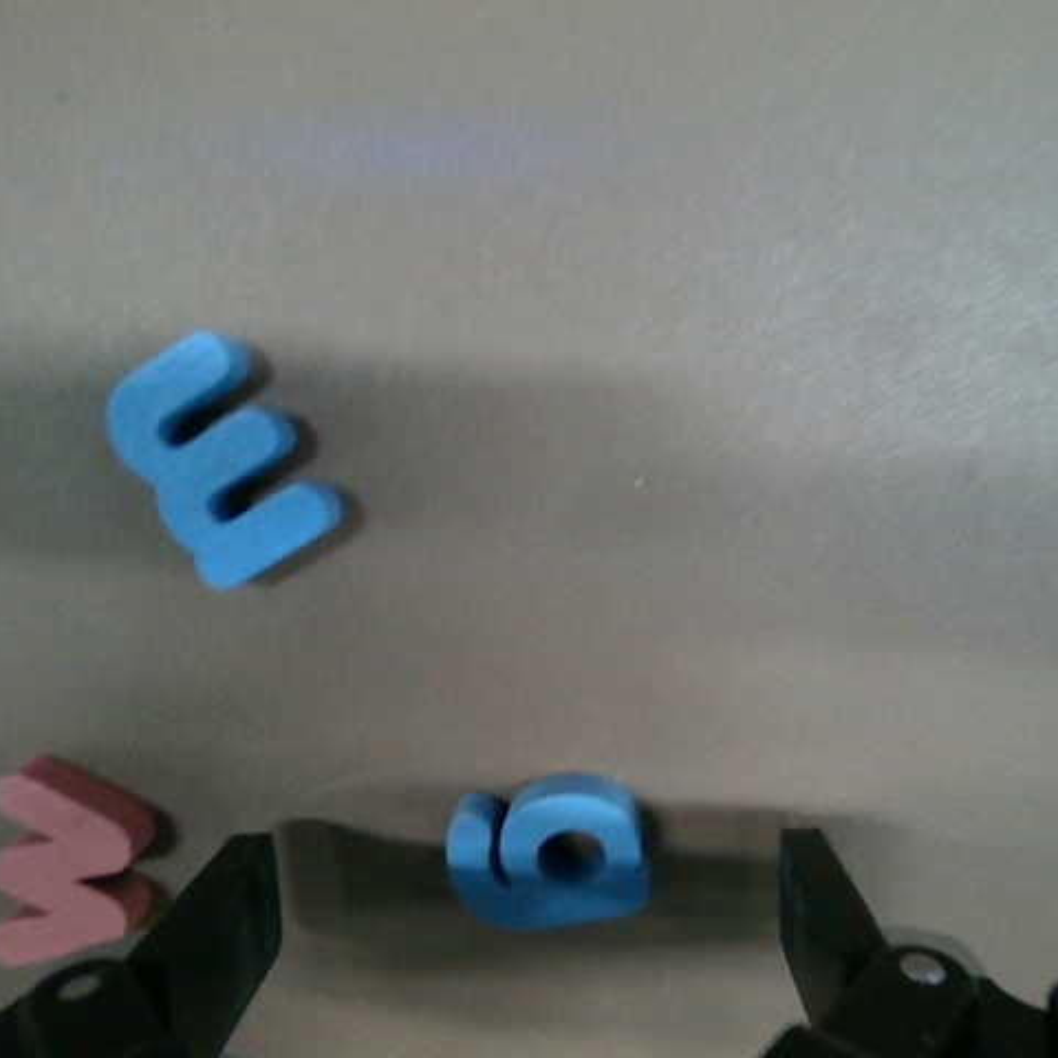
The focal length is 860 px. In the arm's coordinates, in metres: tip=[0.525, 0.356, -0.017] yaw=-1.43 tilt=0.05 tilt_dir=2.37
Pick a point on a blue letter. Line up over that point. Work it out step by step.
Blue letter: at (547, 851)
Spot straight below the gripper: (530, 843)
Gap right in the image: about 0.005 m
Gap up in the image: about 0.006 m
Image right, in the arm's axes = (cos(yaw), sin(yaw)) = (cos(-1.43), sin(-1.43)) = (0.140, -0.990)
Image up, in the arm's axes = (-sin(yaw), cos(yaw)) = (0.990, 0.140)
Move = gap right * image right + gap up * image up = 0.005 * (0.140, -0.990) + 0.006 * (0.990, 0.140) = (0.007, -0.004) m
New position = tip + move = (0.525, 0.356) + (0.007, -0.004) = (0.532, 0.352) m
Distance to move = sqrt(0.007^2 + (-0.004)^2) = 0.008 m
Lined up before the move (within 0.02 m)? 0.008 < 0.02, so yes
